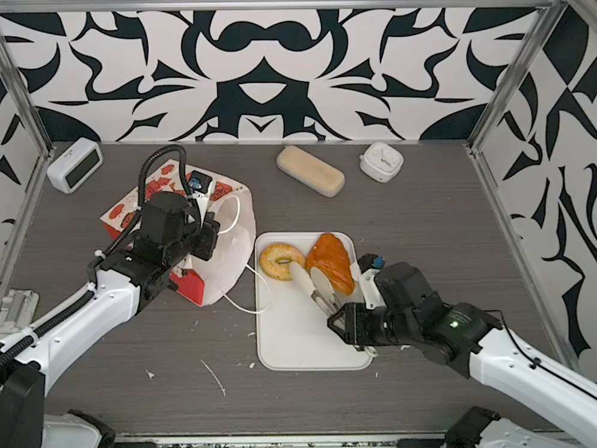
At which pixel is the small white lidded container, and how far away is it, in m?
(379, 160), 1.153 m
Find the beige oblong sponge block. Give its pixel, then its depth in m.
(310, 171), 1.127 m
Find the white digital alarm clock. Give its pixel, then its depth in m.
(82, 161), 1.100 m
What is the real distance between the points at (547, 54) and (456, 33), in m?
0.199
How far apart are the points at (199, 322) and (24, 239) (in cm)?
48.1
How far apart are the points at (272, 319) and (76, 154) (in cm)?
60.4
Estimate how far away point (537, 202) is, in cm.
102.7
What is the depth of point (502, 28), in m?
1.016
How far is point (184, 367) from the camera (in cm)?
86.5
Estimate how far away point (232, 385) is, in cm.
84.4
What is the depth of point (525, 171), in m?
1.081
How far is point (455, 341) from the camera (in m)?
0.564
